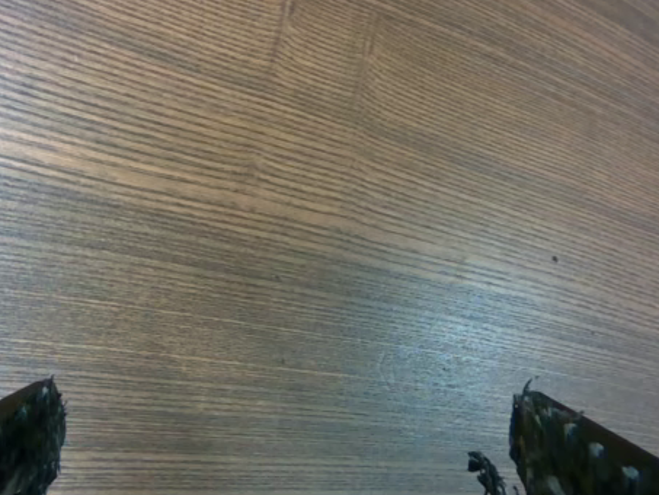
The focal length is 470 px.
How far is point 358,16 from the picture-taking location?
0.631ft

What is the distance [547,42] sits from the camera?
23.8 cm

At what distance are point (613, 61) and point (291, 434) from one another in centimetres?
24.9

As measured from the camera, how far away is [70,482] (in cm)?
14.8

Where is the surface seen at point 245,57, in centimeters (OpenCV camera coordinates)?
(-3.1, -7.0, 17.2)

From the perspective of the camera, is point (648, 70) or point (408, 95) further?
point (648, 70)

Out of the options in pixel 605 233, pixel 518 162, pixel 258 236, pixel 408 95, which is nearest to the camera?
pixel 258 236

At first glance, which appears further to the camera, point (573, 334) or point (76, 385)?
point (573, 334)

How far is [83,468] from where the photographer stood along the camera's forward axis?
0.492 feet

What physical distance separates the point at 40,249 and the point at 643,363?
300mm

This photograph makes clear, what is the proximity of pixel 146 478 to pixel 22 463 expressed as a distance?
9.1cm

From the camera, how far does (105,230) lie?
152mm

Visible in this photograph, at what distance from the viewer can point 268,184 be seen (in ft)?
0.579

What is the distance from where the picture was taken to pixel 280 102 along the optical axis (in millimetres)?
178

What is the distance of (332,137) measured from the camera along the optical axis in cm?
18.8

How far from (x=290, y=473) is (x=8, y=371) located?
0.350 feet

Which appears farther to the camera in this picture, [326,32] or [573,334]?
[573,334]

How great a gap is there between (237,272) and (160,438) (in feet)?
0.209

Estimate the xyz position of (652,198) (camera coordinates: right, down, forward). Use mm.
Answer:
(178, -27, 273)

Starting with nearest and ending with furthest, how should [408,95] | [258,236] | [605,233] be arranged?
[258,236] < [408,95] < [605,233]

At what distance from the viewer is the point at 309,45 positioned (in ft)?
0.601

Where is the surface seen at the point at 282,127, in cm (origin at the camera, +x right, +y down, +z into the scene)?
(-1.8, -4.6, 17.9)

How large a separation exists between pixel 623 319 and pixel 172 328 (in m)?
0.235
